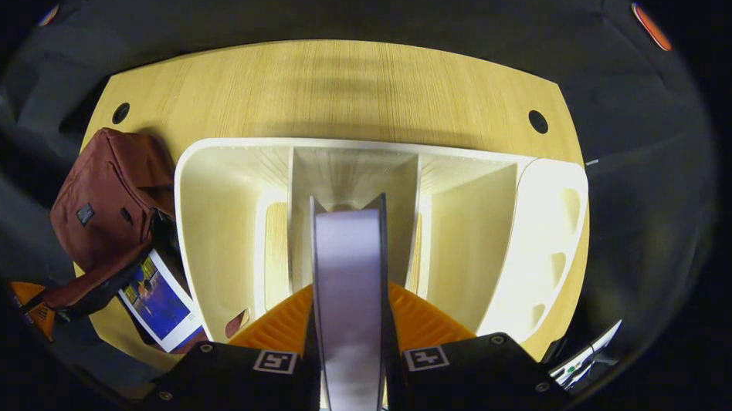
Q1. How far off is the bookshelf seen at (x=217, y=227) from whoever took this picture, in cm?
A1. 20.1

Q2. How far off is point (x=348, y=42) from whoever took this picture, in cm?
A2. 34.5

Q3. How far off is point (x=239, y=132) from whoever took this picture, in cm?
A3. 32.1

Q4. How far off is point (x=380, y=26) from whoever took this picture, in cm?
A4. 28.5

Q5. How far off is point (x=391, y=357) from whoever took this picture, in cm?
A5. 7.9

Q6. How far off is point (x=190, y=298) from whoever took this picture, in cm?
A6. 22.6

